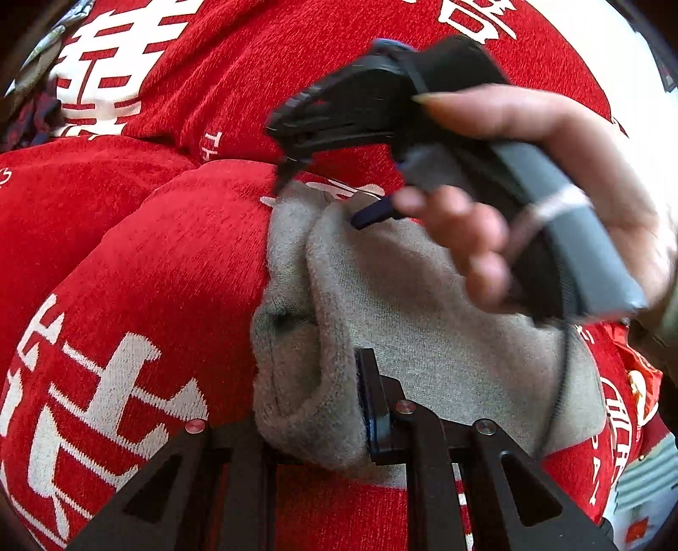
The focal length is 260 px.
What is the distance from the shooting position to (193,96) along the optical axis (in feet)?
0.788

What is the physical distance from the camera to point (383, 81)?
0.084 metres

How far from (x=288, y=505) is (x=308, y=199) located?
22.6 centimetres

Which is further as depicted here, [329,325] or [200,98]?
[200,98]

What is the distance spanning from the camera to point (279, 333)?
114mm

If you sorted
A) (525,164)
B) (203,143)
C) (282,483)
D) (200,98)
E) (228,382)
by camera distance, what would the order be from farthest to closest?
(203,143) > (200,98) > (228,382) > (282,483) > (525,164)

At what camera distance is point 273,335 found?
0.113m

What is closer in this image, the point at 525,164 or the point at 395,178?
the point at 525,164

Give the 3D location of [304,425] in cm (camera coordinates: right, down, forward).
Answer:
(-1.1, 4.1, 7.1)

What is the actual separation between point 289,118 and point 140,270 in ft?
0.430

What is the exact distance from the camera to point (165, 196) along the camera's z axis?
0.681ft

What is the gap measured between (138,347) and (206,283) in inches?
2.30

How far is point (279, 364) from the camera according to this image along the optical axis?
9.9cm

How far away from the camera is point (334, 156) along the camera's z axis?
31.5 centimetres

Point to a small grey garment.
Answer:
(407,305)

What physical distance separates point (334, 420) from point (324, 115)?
0.134m

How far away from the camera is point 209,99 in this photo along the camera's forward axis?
0.251 m

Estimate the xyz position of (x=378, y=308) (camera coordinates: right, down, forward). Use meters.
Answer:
(0.023, 0.012, 0.161)
